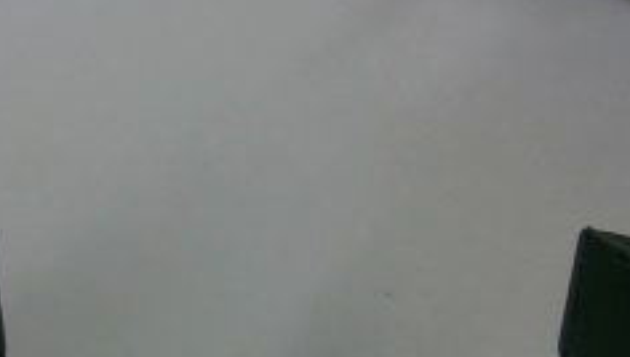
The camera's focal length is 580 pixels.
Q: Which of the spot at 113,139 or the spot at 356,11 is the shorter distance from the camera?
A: the spot at 113,139
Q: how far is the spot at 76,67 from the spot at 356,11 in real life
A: around 5.5 in
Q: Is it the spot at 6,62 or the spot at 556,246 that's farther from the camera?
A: the spot at 6,62
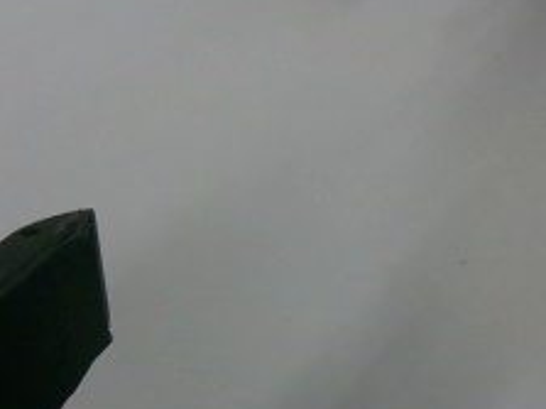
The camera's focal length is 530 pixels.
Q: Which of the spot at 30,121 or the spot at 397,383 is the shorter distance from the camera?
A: the spot at 397,383
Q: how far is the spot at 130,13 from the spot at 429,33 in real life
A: around 6.4 in
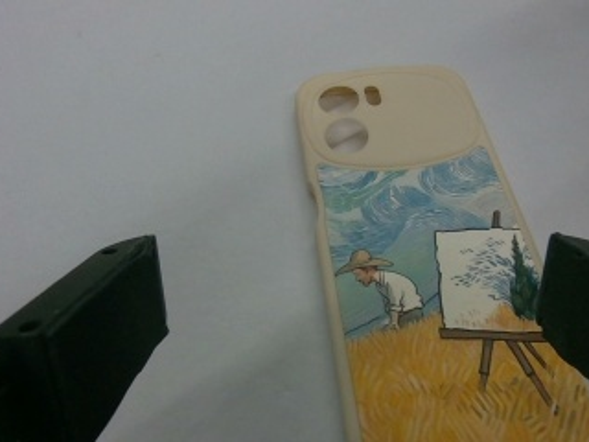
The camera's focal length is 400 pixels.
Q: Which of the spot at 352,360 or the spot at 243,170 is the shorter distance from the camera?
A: the spot at 352,360
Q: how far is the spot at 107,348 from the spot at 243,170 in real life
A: around 4.7 in
